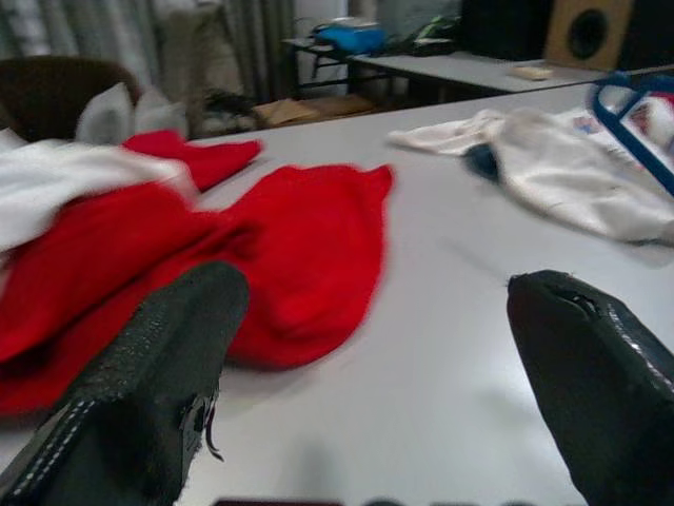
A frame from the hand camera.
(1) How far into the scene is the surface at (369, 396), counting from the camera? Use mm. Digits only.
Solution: 232
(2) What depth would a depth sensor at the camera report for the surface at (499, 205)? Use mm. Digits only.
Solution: 432
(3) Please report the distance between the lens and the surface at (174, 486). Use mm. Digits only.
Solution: 71
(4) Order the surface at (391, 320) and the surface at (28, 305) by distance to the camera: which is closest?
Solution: surface at (28, 305)
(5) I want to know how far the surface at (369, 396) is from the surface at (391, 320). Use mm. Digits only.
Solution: 64
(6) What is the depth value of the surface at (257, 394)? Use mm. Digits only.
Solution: 234
